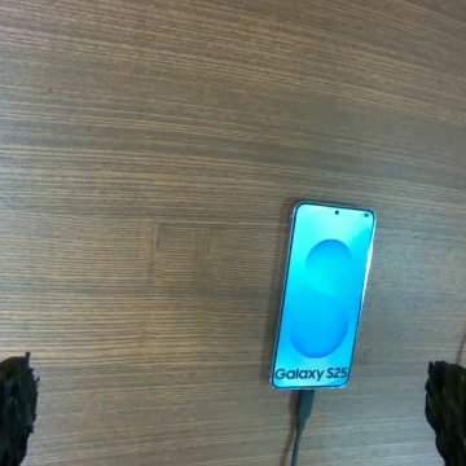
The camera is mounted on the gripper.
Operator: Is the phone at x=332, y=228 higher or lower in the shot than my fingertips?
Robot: Higher.
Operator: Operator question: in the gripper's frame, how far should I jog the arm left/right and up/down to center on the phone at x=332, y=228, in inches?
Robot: 2.8 inches to the right, 2.5 inches down.
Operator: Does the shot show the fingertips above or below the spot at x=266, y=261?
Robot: Below.
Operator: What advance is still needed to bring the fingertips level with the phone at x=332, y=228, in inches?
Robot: 8.6 inches.
